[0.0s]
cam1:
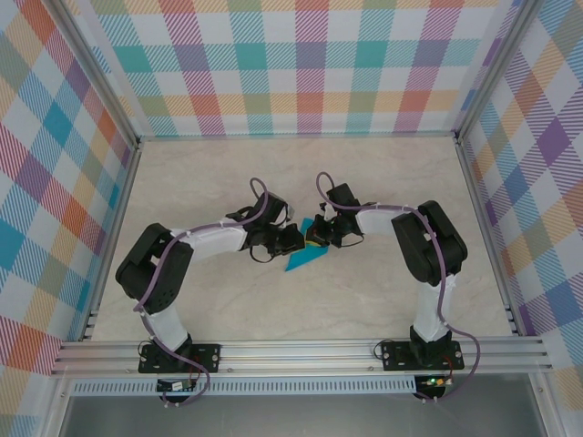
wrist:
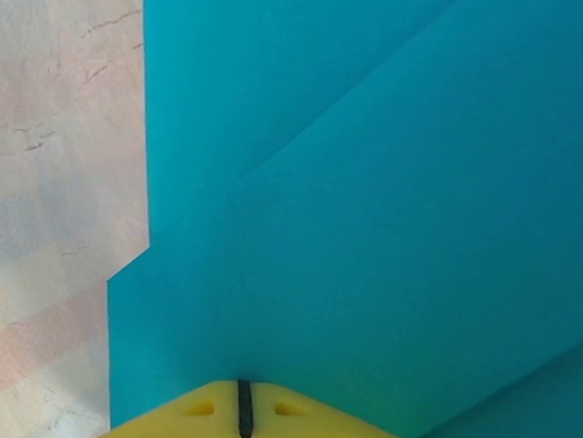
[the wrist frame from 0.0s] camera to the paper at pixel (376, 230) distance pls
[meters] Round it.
0.06 m
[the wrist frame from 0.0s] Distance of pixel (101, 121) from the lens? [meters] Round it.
0.09 m
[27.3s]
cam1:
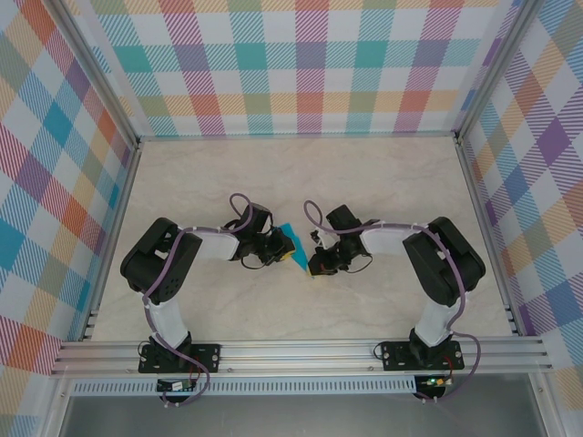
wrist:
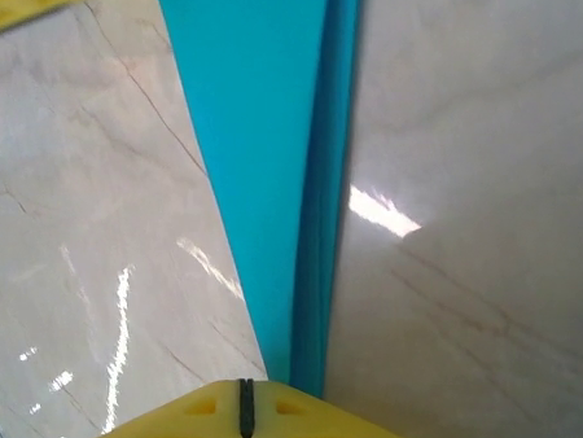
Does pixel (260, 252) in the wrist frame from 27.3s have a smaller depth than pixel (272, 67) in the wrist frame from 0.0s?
No
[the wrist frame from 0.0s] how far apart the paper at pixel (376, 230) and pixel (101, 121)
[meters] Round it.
0.06 m
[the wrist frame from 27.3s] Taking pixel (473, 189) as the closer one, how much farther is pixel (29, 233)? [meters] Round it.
0.09 m
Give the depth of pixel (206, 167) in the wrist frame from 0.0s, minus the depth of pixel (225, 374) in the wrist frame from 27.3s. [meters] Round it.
-0.03 m
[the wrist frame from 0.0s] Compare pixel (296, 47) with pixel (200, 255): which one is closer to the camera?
Pixel (296, 47)
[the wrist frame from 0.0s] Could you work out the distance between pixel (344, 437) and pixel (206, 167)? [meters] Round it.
0.04 m
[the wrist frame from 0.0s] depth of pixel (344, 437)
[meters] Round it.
0.07 m
